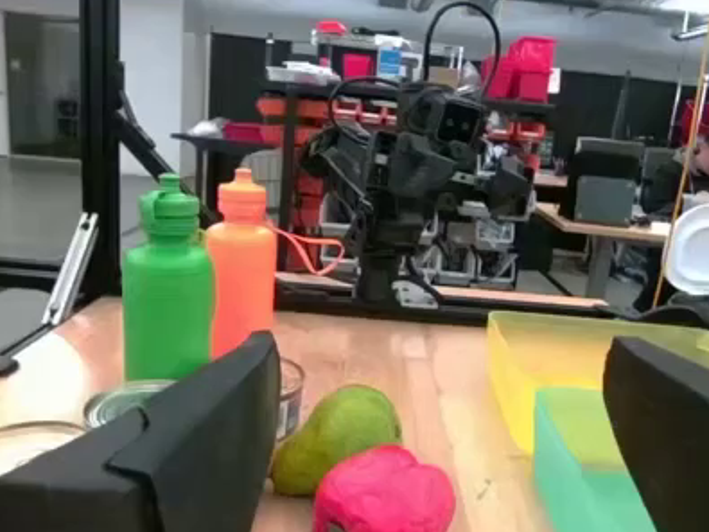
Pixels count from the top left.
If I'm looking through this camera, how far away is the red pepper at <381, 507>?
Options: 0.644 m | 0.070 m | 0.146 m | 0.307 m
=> 0.307 m
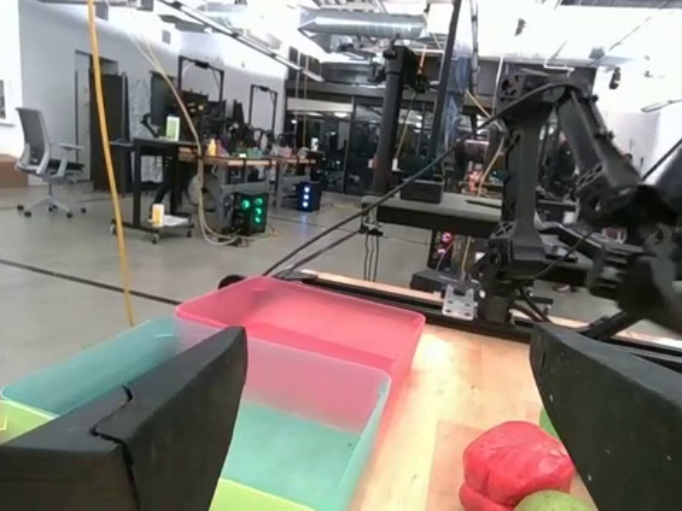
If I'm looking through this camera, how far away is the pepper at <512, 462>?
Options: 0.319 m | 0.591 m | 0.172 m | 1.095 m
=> 0.319 m
